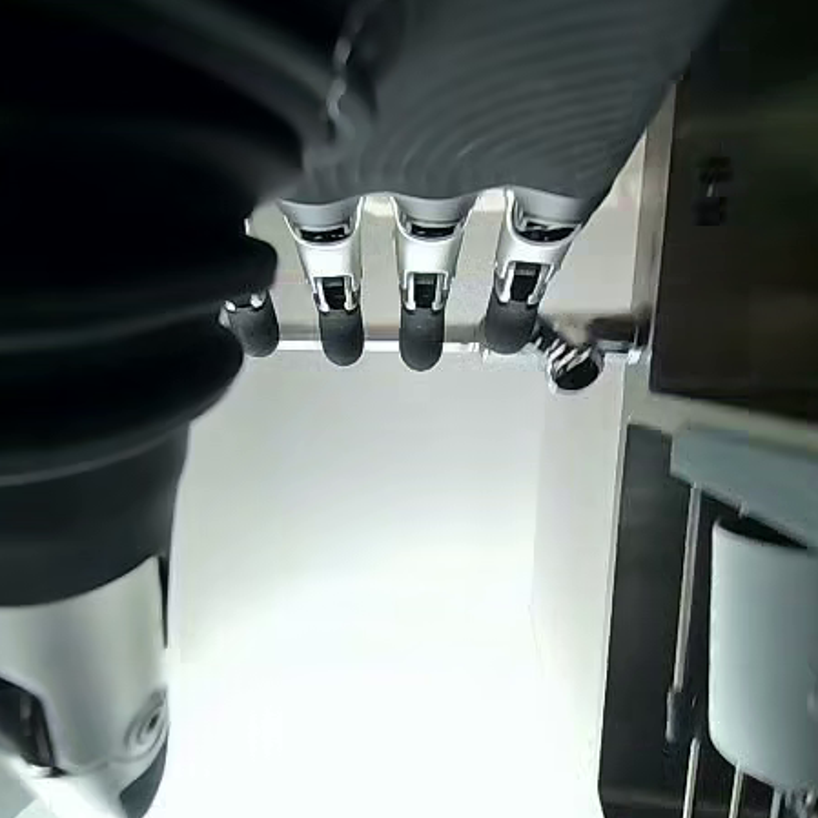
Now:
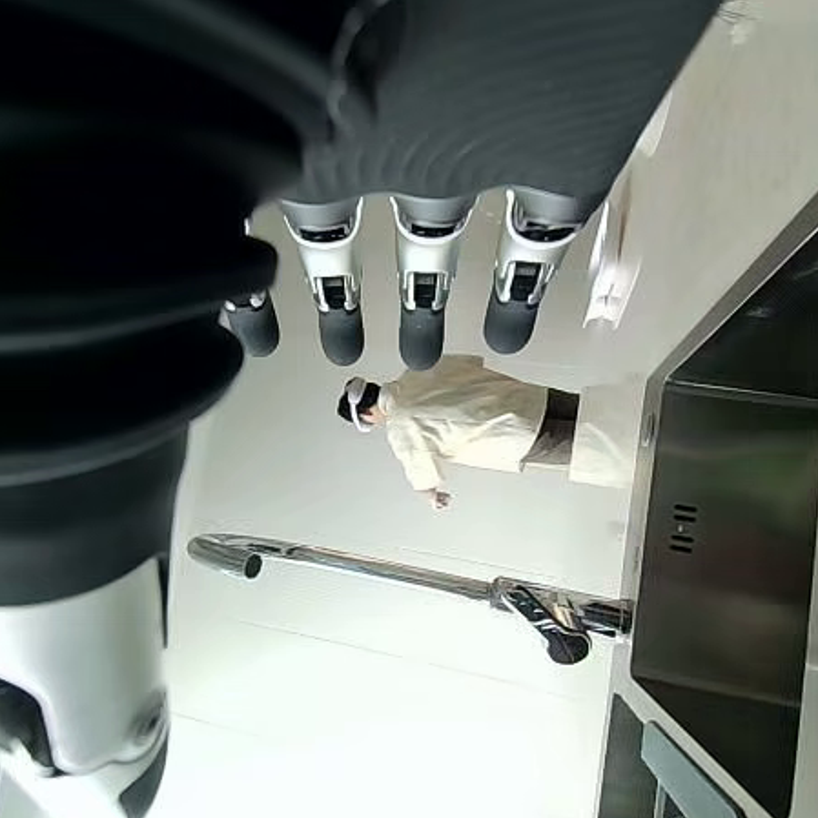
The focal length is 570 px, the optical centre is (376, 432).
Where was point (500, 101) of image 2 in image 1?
on the gripper
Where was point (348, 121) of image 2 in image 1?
on the gripper
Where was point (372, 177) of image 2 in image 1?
on the gripper
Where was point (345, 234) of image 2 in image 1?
on the gripper
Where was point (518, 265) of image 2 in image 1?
on the gripper
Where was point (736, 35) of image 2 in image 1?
out of view
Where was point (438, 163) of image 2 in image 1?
on the gripper
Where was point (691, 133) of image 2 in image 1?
out of view
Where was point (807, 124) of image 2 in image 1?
out of view
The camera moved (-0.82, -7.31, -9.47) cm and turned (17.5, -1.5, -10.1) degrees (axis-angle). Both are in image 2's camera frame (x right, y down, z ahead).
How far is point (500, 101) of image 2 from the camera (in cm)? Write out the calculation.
Same point in image 1: it moves with the camera, so can't triangulate
Depth ≈ 7.3 cm
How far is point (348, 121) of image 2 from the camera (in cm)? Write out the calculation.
Same point in image 1: it moves with the camera, so can't triangulate
Depth ≈ 7.1 cm
